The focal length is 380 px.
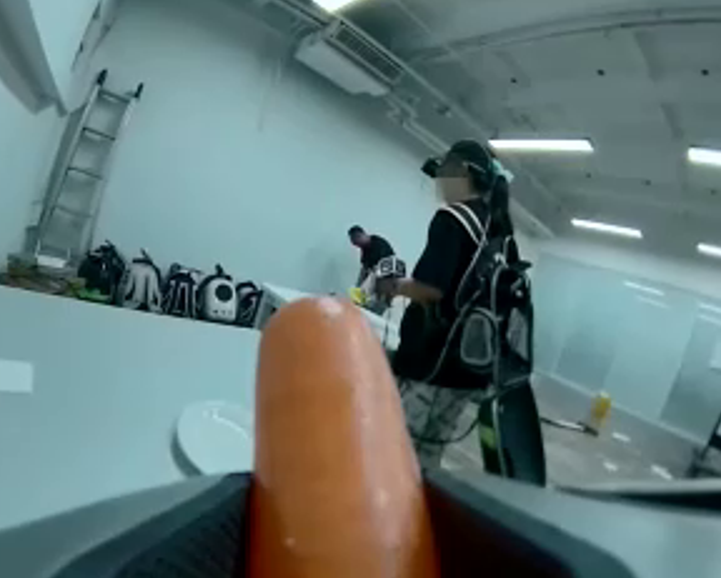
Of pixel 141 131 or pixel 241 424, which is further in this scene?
pixel 141 131

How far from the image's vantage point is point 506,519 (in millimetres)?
65

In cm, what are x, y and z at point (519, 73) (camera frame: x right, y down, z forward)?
(177.3, -234.7, 370.9)

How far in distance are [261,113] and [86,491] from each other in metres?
3.814

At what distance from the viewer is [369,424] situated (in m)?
0.092

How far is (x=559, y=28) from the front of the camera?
2.581 metres

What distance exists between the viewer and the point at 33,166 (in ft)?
6.609

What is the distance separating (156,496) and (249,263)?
380.7 cm

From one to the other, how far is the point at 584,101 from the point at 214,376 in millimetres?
4806

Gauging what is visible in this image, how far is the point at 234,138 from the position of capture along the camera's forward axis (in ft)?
11.032

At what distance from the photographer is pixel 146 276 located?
105.77 inches

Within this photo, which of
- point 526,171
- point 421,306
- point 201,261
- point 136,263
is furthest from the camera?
point 526,171

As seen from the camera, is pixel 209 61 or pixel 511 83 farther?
pixel 511 83

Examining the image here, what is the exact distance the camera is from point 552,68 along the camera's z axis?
3.425m

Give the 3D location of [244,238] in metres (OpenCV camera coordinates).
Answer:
(-1.153, -0.502, 3.623)

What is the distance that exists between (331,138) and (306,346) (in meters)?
4.276

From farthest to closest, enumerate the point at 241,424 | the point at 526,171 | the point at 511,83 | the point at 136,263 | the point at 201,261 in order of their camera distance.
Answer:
1. the point at 526,171
2. the point at 511,83
3. the point at 201,261
4. the point at 136,263
5. the point at 241,424

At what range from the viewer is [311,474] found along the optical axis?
3.19 inches

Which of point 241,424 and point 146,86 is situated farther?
point 146,86

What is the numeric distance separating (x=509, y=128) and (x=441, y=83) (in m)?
1.337

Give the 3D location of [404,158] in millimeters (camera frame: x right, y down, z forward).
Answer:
(575, -1666, 4707)

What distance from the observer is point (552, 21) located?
2611 mm

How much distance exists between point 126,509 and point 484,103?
5440mm
